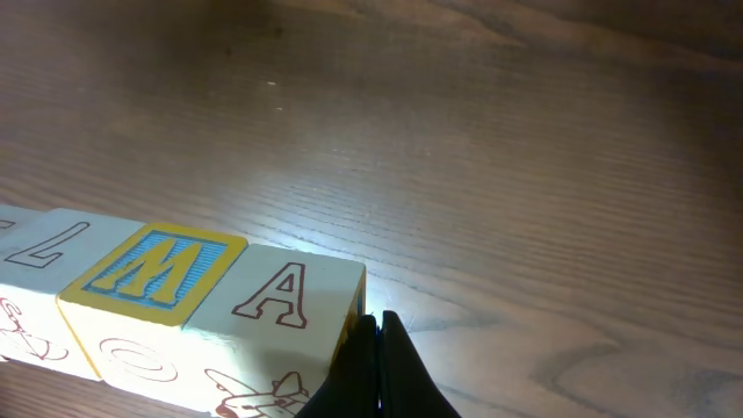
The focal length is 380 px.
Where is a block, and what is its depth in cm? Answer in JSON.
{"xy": [130, 302], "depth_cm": 8.8}
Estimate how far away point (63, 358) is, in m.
0.102
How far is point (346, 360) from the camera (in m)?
0.070
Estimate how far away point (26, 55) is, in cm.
27.7
